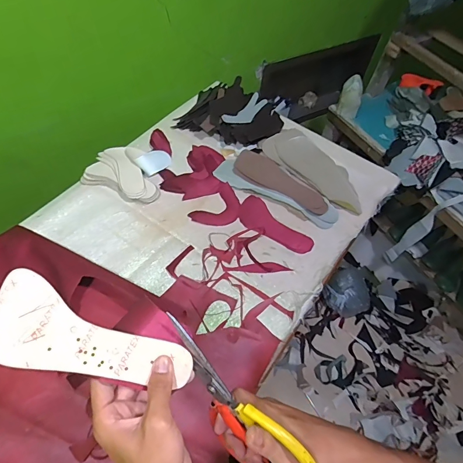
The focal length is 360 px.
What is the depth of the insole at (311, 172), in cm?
91.9
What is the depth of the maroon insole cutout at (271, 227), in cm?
83.7
